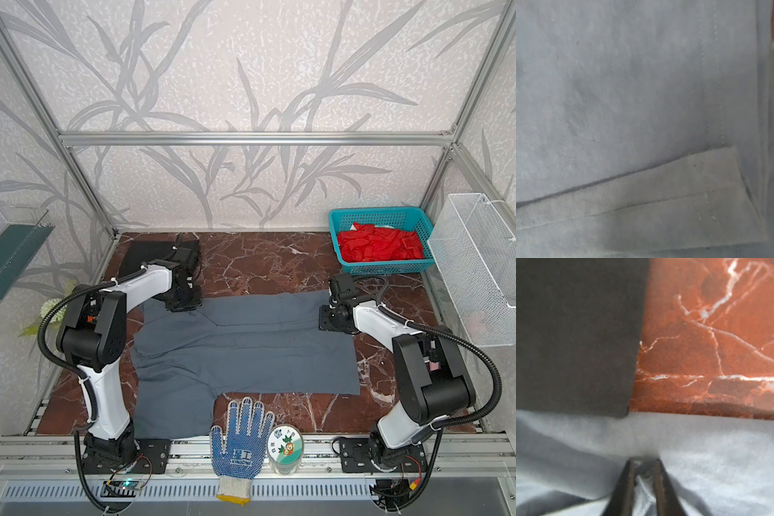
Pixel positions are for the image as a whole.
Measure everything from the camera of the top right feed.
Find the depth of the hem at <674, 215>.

Approx. 0.110 m.

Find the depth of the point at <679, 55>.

Approx. 0.114 m.

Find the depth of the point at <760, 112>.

Approx. 0.110 m.

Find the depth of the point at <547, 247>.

Approx. 0.116 m.

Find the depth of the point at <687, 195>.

Approx. 0.110 m.

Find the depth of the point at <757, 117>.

Approx. 0.110 m.

